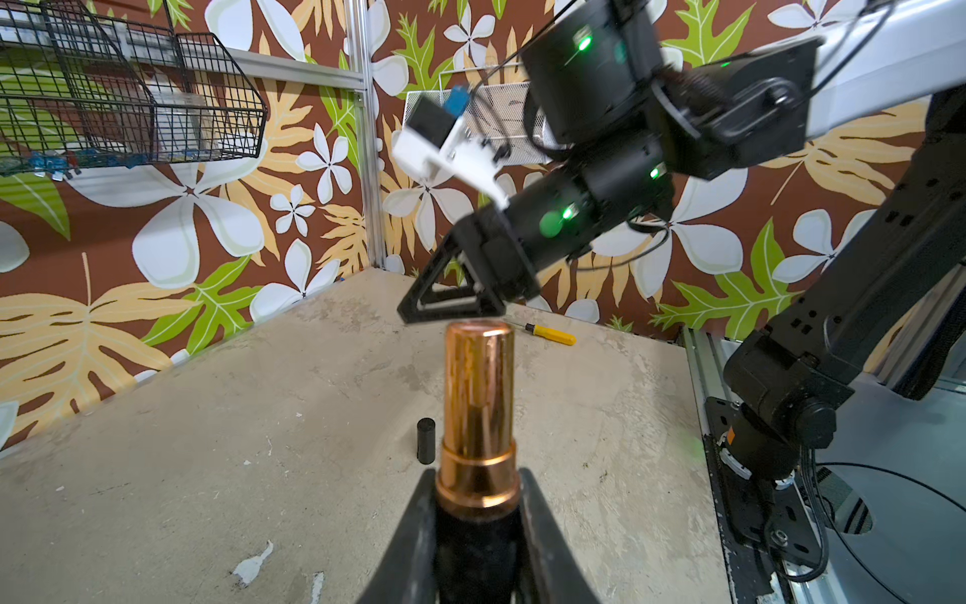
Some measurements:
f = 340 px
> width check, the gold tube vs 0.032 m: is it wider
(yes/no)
No.
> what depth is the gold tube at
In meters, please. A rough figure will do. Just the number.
0.07
